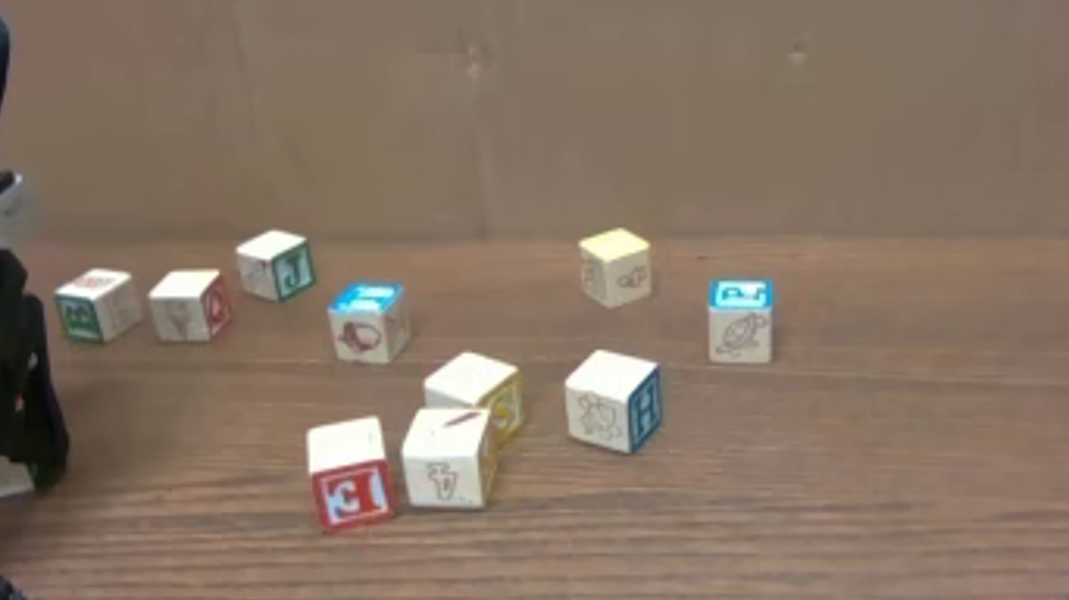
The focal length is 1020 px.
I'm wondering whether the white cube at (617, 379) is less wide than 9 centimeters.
yes
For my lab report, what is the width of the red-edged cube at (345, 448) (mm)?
30 millimeters
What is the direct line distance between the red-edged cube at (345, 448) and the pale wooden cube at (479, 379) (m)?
0.066 meters
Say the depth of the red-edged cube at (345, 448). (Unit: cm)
39.9 centimeters
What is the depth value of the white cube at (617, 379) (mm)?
433 millimeters
